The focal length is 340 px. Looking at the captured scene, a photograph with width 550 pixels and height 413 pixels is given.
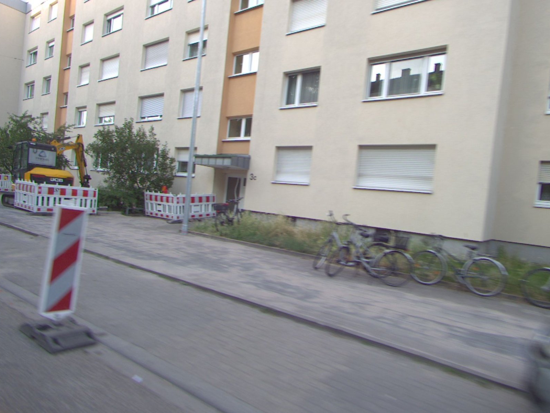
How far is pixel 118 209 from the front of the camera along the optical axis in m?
15.3

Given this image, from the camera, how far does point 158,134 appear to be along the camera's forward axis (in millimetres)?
18243

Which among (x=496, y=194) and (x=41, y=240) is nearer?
(x=41, y=240)

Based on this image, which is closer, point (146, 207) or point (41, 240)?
point (41, 240)

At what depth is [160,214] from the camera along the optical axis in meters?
14.6

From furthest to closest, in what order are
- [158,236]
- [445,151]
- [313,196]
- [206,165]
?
[206,165] → [313,196] → [158,236] → [445,151]

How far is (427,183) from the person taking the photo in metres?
9.88

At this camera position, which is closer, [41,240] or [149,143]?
[41,240]

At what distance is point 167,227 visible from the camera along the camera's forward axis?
1279 centimetres

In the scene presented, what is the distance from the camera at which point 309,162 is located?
41.0 feet

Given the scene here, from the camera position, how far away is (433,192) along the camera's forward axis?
377 inches

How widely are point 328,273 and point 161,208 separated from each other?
9917 millimetres

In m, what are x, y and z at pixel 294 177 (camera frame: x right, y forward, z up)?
(0.76, 12.87, 1.08)

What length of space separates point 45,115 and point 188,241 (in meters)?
25.8

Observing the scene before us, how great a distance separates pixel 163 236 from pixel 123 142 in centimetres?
717

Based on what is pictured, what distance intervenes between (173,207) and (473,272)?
1114 cm

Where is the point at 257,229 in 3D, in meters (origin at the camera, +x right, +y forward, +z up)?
(-0.52, 10.66, -0.70)

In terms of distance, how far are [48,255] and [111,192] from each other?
8662mm

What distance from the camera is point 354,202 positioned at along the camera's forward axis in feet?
36.5

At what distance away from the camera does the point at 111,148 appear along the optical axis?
1474 centimetres

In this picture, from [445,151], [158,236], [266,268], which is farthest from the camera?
[158,236]

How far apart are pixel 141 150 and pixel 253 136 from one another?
191 inches

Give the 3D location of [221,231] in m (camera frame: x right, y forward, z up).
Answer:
(-1.66, 10.68, -0.77)
